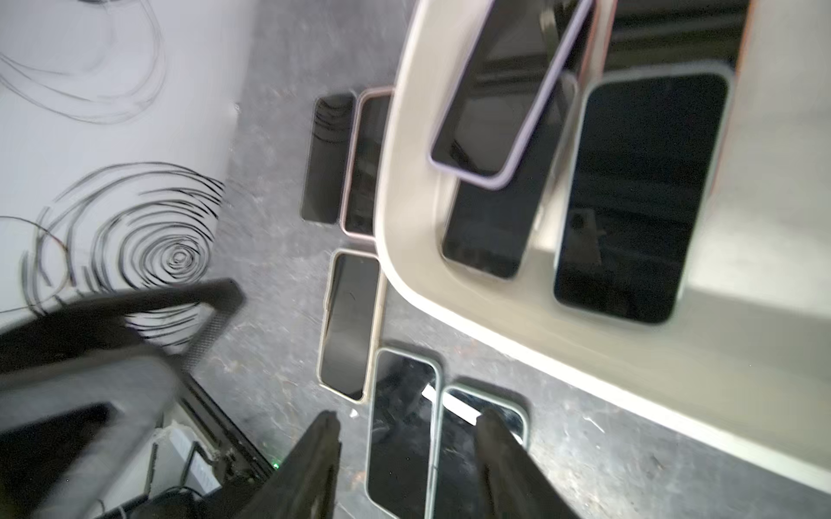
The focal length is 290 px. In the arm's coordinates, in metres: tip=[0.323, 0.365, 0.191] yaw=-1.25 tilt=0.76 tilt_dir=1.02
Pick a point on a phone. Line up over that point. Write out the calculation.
Phone: at (653, 112)
Going straight down, the gripper lands at: (517, 343)
Error right in the image ≈ 0.093 m
Error up in the image ≈ 0.153 m
Image right, in the arm's axes = (cos(yaw), sin(yaw)) = (cos(-1.25), sin(-1.25)) = (0.315, -0.949)
Image up, in the arm's axes = (-sin(yaw), cos(yaw)) = (0.949, 0.315)
Move = error right * image right + error up * image up = 0.093 * (0.315, -0.949) + 0.153 * (0.949, 0.315) = (0.174, -0.040) m
Goal = tip + move = (0.323, 0.365) + (0.174, -0.040) = (0.497, 0.325) m
Length of the move = sqrt(0.174^2 + (-0.040)^2) = 0.179 m
Lined up before the move (within 0.02 m)? 0.179 >= 0.02, so no
